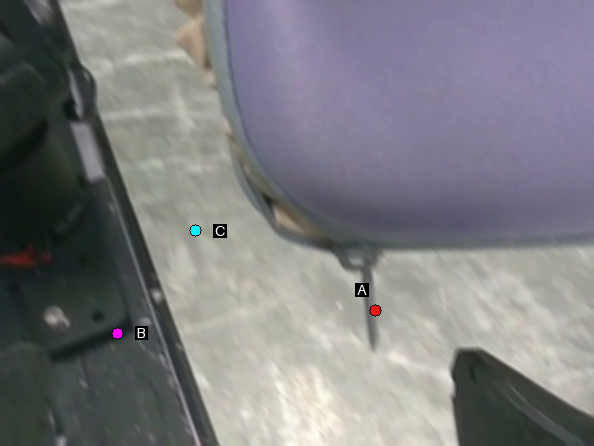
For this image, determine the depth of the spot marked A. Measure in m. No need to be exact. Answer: 0.38
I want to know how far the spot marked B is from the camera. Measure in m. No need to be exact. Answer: 0.38
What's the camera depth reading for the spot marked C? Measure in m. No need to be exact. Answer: 0.43
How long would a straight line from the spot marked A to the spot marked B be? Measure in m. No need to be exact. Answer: 0.13
